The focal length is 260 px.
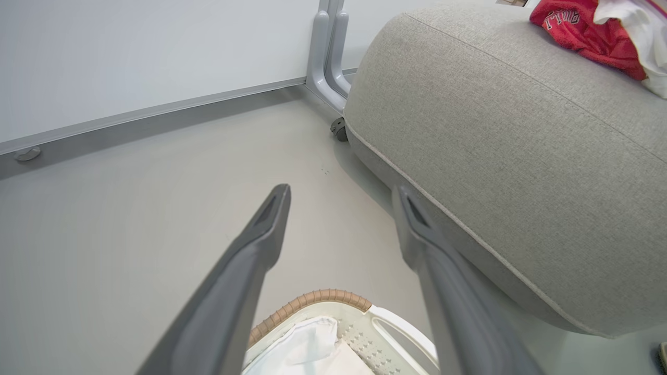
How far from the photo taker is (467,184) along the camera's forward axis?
35.8 centimetres

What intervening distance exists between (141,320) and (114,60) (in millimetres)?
385

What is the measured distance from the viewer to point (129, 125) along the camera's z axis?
1.709 ft

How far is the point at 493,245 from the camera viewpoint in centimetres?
36.7

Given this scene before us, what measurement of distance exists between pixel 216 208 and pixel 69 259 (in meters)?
0.21

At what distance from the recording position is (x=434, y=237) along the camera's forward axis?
0.08 m

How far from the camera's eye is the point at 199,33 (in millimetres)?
435

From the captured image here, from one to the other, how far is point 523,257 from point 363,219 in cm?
26.0

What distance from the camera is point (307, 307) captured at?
23.9cm

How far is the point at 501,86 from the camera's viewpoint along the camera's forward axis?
30.4cm

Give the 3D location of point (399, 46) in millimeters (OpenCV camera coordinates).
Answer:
(99, -198, 377)

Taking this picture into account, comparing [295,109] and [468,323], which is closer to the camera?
[468,323]

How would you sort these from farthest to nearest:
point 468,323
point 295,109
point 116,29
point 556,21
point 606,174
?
point 295,109
point 116,29
point 556,21
point 606,174
point 468,323

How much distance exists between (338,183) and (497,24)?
37.4 cm

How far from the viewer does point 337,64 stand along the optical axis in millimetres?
691

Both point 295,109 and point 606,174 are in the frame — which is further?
point 295,109

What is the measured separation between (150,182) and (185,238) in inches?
5.42

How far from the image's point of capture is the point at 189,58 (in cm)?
45.2

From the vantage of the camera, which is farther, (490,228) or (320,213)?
(320,213)

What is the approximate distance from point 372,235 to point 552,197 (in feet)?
0.91

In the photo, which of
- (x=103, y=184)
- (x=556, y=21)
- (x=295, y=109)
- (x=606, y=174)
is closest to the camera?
(x=606, y=174)

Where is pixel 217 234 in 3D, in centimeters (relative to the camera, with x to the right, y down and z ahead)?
(-19.0, 9.2, 41.3)

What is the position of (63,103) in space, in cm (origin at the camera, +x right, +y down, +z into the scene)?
(-41.7, -11.5, 36.8)
